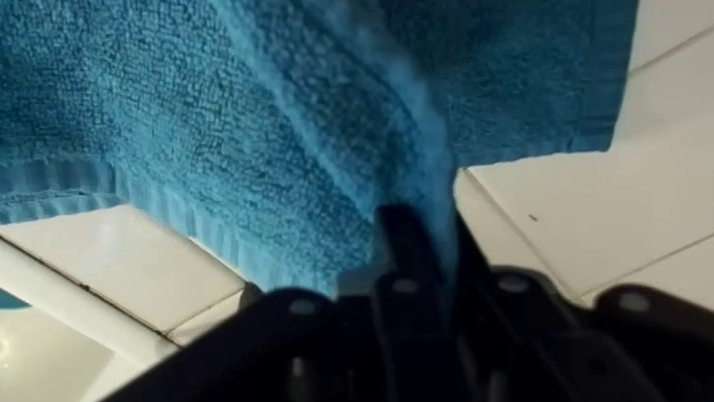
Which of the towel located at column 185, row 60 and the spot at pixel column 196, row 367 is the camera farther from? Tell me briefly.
The towel located at column 185, row 60, I'd say.
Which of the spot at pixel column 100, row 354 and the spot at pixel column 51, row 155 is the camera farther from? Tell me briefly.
The spot at pixel column 100, row 354, I'd say.
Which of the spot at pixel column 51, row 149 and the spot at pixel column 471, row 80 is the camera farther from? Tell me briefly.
The spot at pixel column 471, row 80, I'd say.
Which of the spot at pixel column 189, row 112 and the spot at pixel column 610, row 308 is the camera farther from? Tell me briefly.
The spot at pixel column 189, row 112, I'd say.
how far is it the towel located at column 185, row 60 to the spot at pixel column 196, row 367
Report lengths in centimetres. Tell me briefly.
Estimated: 11.2 cm.
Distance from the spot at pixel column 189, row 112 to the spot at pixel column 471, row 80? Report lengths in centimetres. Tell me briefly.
Somewhere around 10.5 cm.
